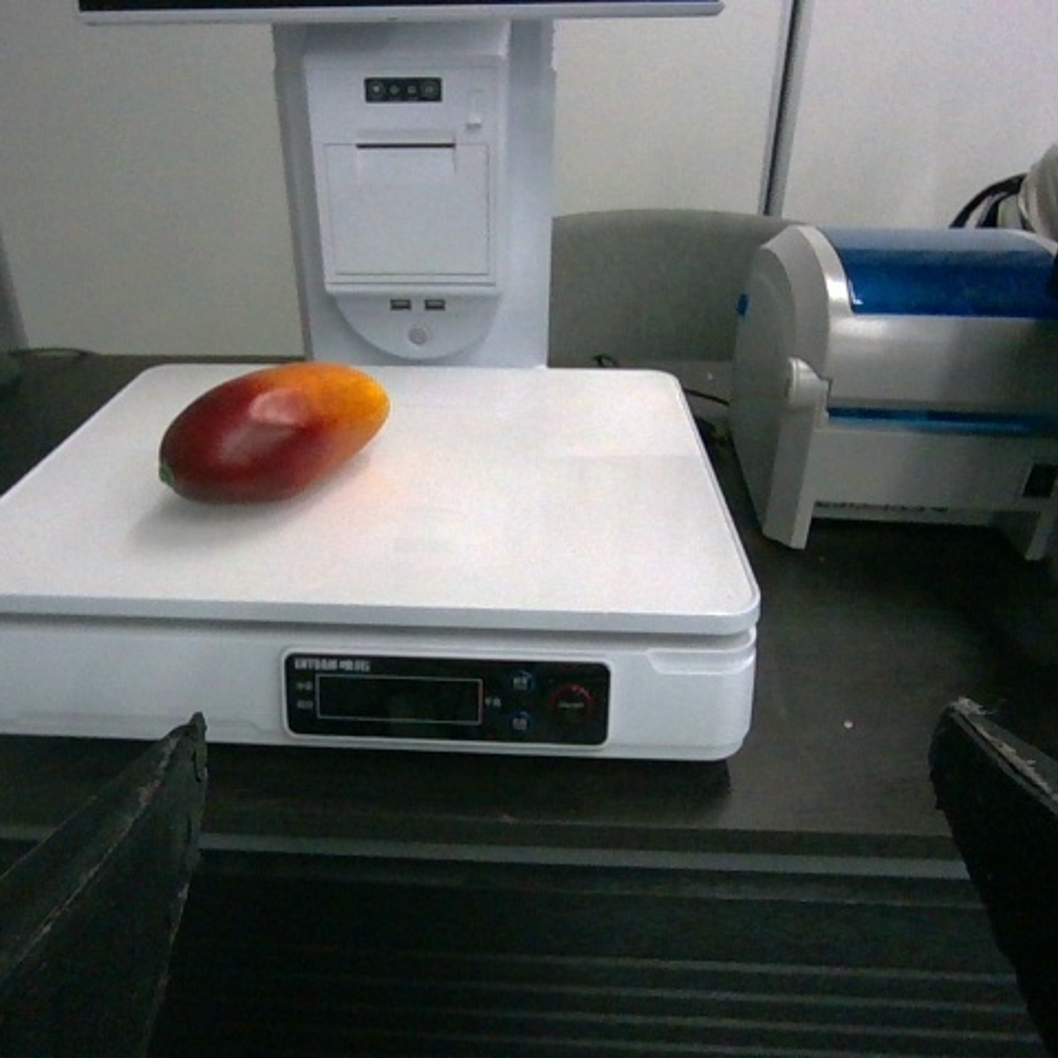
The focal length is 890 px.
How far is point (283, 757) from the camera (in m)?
0.403
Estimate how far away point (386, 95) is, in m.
0.553
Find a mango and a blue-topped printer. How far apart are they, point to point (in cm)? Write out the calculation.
Mango: pixel (272, 430), depth ≈ 39.8 cm
Blue-topped printer: pixel (913, 384), depth ≈ 50.3 cm
Gap across the image ≈ 34.2 cm
Depth gap = 50.3 − 39.8 = 10.5 cm
Total distance = √(gap across the image² + depth gap²) = √(34.2² + 10.5²) = 35.8 cm
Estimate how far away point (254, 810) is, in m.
0.376
